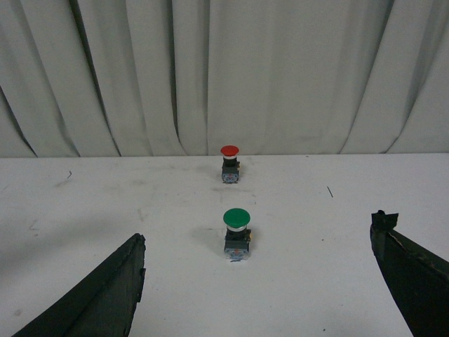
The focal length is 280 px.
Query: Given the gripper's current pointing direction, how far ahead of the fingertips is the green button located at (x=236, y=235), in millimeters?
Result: 224 millimeters
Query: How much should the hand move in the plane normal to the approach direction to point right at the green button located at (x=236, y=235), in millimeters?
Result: 7 millimeters right; 208 millimeters down
